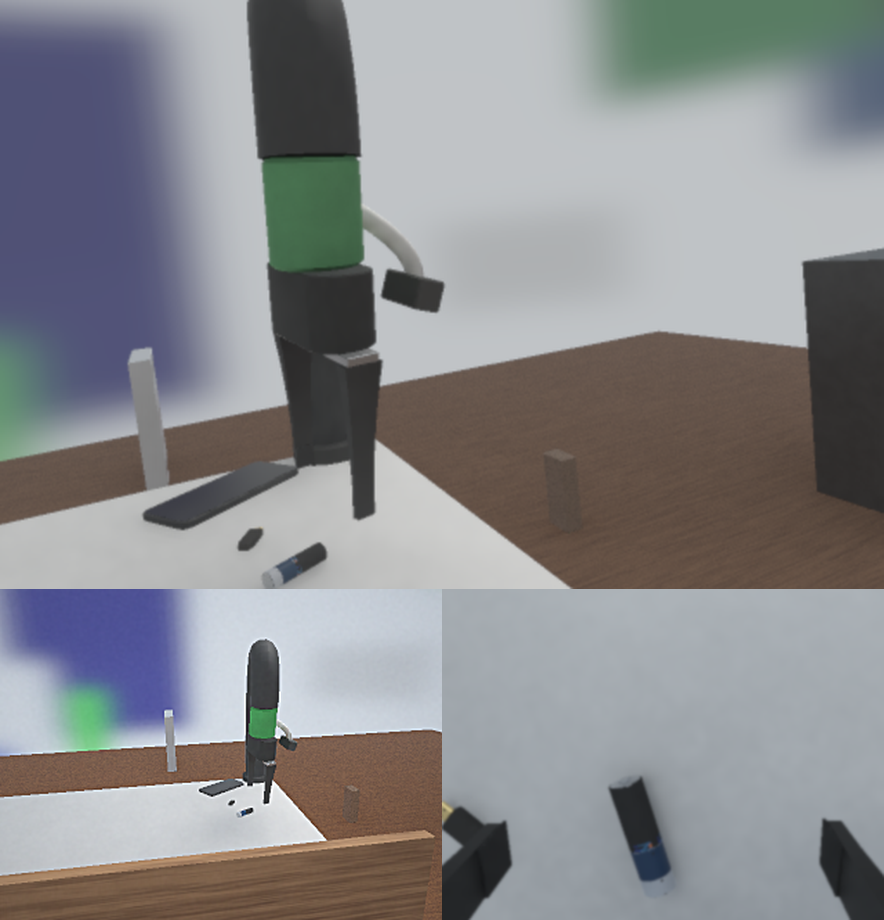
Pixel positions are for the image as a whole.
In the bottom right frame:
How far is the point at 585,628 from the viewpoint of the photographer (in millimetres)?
192

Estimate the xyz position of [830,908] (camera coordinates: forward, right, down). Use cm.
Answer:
(20.2, 7.1, 6.5)

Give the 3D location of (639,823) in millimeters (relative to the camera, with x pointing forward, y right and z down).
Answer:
(196, -9, 28)

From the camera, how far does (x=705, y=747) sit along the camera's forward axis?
0.195m

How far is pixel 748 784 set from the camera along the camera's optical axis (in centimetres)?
19.5

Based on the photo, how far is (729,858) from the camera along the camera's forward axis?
20.6cm

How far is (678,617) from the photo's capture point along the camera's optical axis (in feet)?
0.600

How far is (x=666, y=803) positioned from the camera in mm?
206

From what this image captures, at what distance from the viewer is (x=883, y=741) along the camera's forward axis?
17.9cm

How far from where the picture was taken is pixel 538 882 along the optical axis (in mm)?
232

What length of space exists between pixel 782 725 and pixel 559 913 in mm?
137
